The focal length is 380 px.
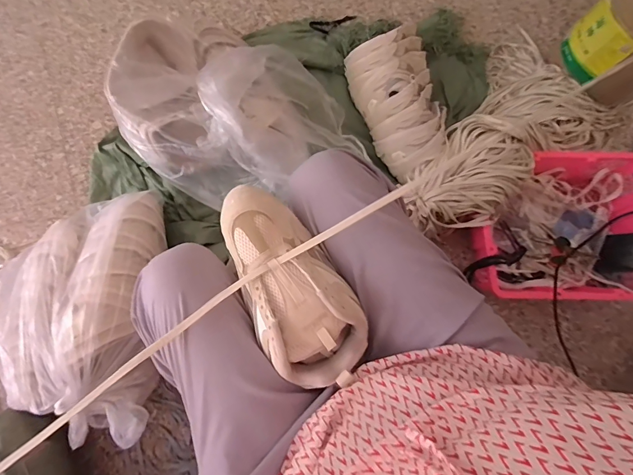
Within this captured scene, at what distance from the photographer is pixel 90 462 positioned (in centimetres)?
73.3

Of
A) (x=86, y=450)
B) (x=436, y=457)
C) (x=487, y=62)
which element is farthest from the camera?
(x=487, y=62)

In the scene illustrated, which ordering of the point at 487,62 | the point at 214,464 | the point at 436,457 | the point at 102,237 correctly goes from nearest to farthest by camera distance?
the point at 436,457 < the point at 214,464 < the point at 102,237 < the point at 487,62

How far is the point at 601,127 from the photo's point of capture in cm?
100.5

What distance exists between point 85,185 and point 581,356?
119.3cm

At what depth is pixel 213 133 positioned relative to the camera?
680mm

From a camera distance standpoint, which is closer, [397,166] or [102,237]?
[102,237]

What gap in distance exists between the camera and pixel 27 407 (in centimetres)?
60.5

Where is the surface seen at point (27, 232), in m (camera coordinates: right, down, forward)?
(-0.670, -0.013, 0.825)

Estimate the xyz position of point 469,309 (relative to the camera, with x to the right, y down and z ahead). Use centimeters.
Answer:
(16.6, 7.7, 43.7)

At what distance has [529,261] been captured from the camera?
886 millimetres

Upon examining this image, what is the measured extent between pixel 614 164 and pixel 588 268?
27.5 cm

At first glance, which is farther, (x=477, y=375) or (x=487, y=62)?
(x=487, y=62)

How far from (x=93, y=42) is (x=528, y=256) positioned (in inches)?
47.21

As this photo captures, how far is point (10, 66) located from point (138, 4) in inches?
14.46

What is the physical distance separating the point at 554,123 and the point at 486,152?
0.27 meters

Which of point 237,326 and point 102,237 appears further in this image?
point 102,237

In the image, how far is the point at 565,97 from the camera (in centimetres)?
92.4

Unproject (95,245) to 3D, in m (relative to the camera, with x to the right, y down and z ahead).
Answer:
(-0.400, 0.013, 0.654)

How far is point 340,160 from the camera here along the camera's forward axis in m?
0.47

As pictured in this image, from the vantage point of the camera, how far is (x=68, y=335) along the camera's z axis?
23.55 inches

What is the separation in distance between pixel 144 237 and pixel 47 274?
0.19 metres

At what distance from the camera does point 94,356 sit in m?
0.61
